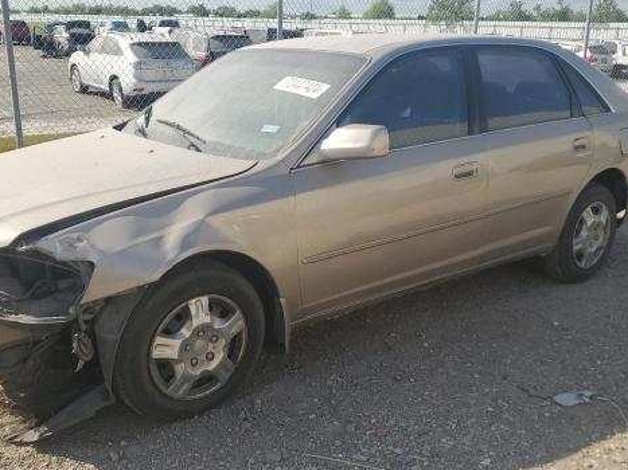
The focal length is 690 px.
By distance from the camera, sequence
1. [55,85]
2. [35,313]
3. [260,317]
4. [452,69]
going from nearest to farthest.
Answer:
[35,313] < [260,317] < [452,69] < [55,85]

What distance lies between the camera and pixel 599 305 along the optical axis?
462cm

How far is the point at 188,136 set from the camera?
369 centimetres

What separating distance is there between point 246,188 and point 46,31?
1113cm

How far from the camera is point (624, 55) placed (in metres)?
24.1

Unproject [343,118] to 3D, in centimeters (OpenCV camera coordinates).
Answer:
(15, -59, 350)

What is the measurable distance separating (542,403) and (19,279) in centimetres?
249

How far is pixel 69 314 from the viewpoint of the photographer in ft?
8.87

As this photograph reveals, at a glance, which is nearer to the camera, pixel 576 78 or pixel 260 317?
pixel 260 317

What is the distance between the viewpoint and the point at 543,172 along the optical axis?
4409 millimetres

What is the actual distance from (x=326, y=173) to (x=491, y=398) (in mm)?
1372

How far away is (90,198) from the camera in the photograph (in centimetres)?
294

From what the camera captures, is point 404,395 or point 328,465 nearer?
point 328,465

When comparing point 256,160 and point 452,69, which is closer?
point 256,160

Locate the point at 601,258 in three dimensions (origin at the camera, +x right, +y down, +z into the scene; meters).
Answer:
(2.08, 0.17, 5.09)

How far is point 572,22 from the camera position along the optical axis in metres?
13.9

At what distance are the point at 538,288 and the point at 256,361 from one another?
241 centimetres

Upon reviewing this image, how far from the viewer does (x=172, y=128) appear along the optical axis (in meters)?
3.84

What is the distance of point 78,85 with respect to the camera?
17614 millimetres

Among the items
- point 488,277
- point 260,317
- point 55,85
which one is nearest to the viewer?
point 260,317

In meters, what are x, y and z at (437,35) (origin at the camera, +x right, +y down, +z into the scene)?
(0.76, -1.23, 4.26)

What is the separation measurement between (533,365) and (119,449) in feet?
7.18

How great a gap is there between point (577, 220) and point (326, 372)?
2.25m
